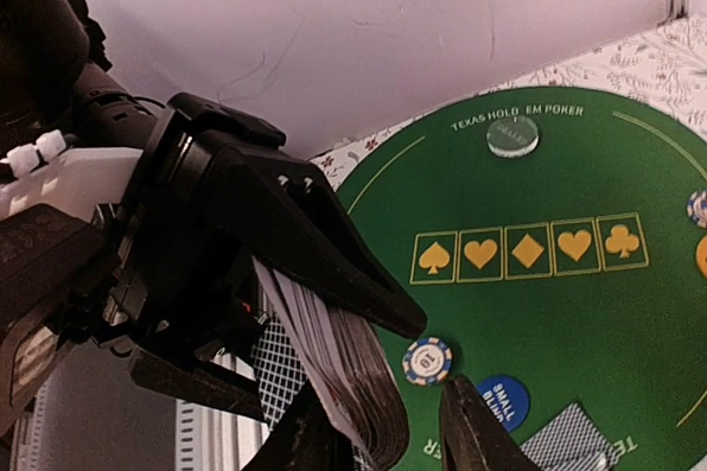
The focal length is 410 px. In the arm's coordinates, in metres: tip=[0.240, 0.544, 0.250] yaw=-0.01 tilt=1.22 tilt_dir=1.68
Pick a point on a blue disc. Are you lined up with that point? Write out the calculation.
Blue disc: at (504, 394)
Spot straight below the gripper: (387, 392)
Offset right in the picture ≈ 0.017 m
Offset up in the picture ≈ 0.045 m
Picture right, in the arm's axes = (cos(yaw), sin(yaw)) = (cos(-0.01), sin(-0.01)) = (1.000, -0.010)
Picture up, in the arm's axes = (-sin(yaw), cos(yaw)) = (0.010, 1.000)
Move = offset right × picture right + offset up × picture up = 0.017 × (1.000, -0.010) + 0.045 × (0.010, 1.000) = (0.017, 0.045) m
Goal = tip + move = (0.240, 0.544) + (0.017, 0.045) = (0.257, 0.589) m
Length of the move = √(0.017² + 0.045²) = 0.048 m
Lined up (within 0.02 m)? 0.048 ≥ 0.02, so no
